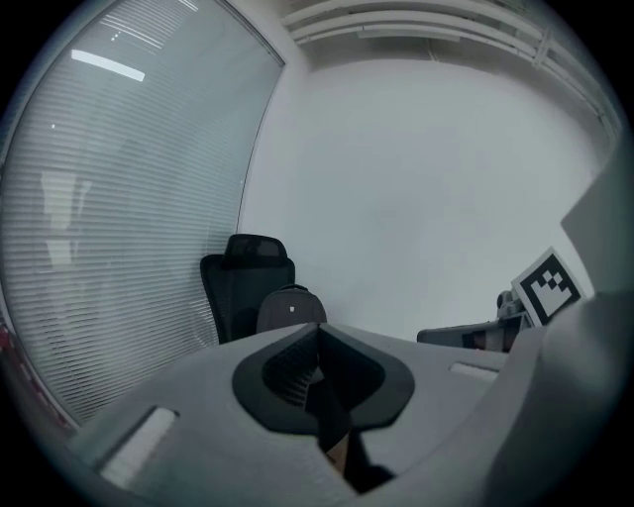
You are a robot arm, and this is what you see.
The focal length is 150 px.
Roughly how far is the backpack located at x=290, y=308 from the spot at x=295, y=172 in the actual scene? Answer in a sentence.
A straight line from the backpack located at x=290, y=308 to the spot at x=295, y=172 would be 0.755 meters long.
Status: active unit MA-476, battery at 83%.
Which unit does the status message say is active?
MA-476
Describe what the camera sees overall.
A fisheye view shows part of an indoor room with a plain white wall and a large glass panel with horizontal blinds on the left. A black office chair with a dark backpack stands beyond the grey gripper body in the foreground. On the right there is a black and white square marker, with some dark equipment beside it.
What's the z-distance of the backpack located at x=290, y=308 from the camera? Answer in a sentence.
From the lens, the backpack located at x=290, y=308 is about 0.700 meters away.
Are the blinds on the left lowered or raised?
The blinds are lowered.
